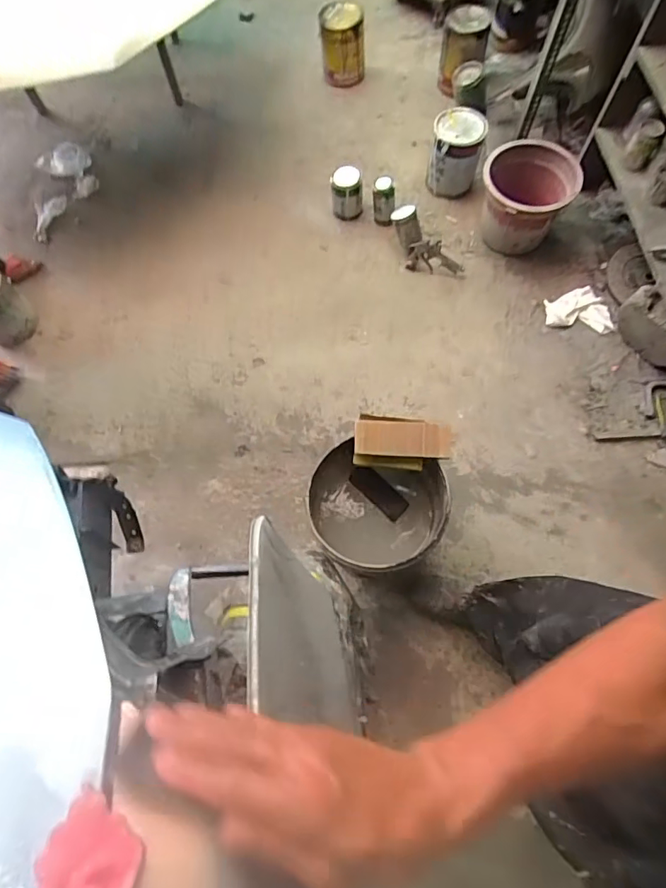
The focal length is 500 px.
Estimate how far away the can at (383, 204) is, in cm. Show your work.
Opposite edges: (383, 176), (384, 226)
Real span ≈ 17.6 cm
Apparent span = √((384 − 383)² + (226 − 176)²) = 50 px
Distance = focal length × real span ÷ apparent span = 500 × 17.6 ÷ 50 = 176.0 cm
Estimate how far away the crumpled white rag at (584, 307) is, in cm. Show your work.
Opposite edges: (544, 313), (610, 313)
Real span ≈ 20.9 cm
Apparent span = 610 − 544 = 66 px
Distance = focal length × real span ÷ apparent span = 500 × 20.9 ÷ 66 = 158.3 cm
